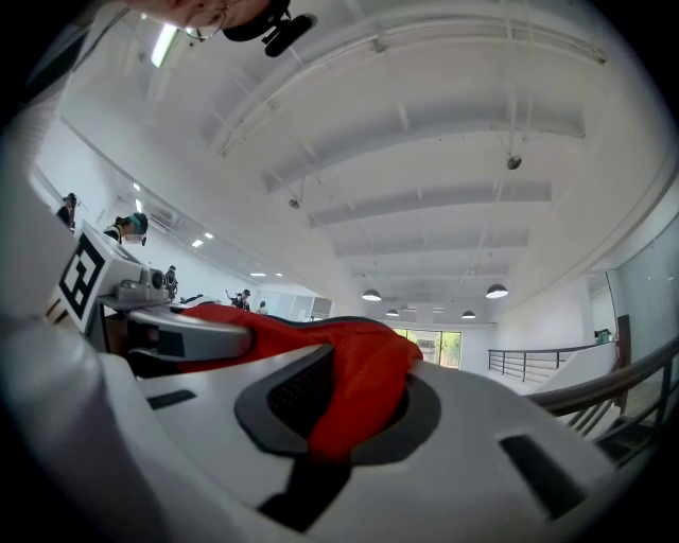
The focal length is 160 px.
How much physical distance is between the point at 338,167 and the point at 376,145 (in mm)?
814

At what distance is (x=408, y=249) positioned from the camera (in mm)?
4330

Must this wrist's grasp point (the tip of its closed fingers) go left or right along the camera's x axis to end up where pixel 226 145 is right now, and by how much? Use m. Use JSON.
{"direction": "left", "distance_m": 1.940}

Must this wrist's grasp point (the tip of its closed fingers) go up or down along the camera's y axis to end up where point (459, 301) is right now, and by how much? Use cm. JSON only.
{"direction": "down", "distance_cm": 141.9}

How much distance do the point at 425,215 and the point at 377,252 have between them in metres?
1.86

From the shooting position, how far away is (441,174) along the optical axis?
90.83 inches

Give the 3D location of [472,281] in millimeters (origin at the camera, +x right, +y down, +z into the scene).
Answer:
(4569, 501, 4647)

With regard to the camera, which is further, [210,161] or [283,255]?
[283,255]

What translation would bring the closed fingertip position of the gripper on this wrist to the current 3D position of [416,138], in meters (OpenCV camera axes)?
(1.026, -1.801, 1.599)

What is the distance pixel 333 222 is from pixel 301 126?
2.29 metres

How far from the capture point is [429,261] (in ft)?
15.14

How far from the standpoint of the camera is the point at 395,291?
266.09 inches

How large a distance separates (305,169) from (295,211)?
1321mm

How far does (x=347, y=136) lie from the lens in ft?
6.67

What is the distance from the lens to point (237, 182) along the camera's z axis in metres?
2.60

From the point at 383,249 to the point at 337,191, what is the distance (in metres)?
2.28

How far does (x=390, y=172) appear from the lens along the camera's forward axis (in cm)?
254.2

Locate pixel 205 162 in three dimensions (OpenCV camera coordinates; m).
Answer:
(-2.377, -1.830, 1.995)

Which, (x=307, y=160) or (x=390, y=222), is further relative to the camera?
(x=390, y=222)

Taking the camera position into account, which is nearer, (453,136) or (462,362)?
(453,136)

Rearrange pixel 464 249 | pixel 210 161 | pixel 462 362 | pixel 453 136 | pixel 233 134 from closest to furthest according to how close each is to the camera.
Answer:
pixel 453 136 < pixel 233 134 < pixel 210 161 < pixel 464 249 < pixel 462 362

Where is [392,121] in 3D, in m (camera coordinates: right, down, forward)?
(0.700, -2.011, 1.697)

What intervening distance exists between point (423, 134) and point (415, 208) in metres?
1.53

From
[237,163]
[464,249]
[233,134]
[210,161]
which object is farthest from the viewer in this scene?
[464,249]

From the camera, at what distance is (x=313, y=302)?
250.44 inches

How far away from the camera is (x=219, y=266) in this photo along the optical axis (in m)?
6.45

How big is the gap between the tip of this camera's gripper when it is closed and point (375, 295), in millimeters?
4107
